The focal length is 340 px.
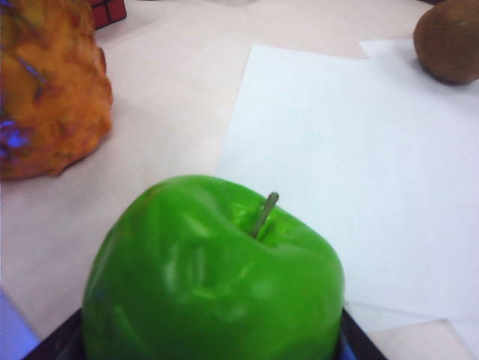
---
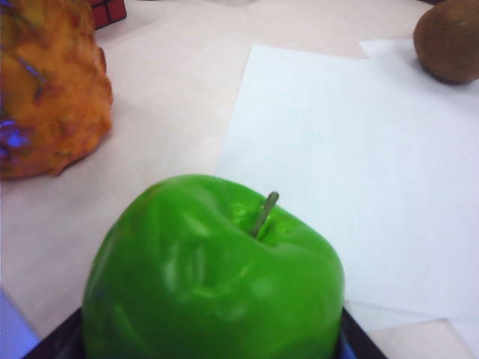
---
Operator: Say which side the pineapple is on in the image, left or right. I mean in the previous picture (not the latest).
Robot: left
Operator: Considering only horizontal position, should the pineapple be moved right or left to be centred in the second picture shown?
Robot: right
